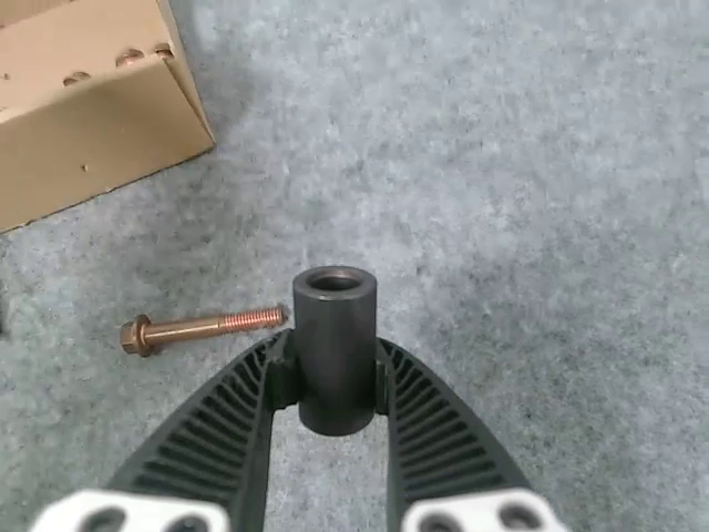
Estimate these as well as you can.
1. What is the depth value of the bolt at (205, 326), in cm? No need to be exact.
The camera is 24 centimeters from the bolt at (205, 326).
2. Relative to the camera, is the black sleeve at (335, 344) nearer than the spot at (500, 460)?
no
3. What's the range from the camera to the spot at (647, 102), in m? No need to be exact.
That's 0.28 meters.
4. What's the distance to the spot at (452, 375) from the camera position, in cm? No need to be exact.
It's roughly 23 centimeters from the lens.
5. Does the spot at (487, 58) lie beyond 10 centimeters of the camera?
yes
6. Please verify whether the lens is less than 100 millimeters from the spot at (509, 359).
no
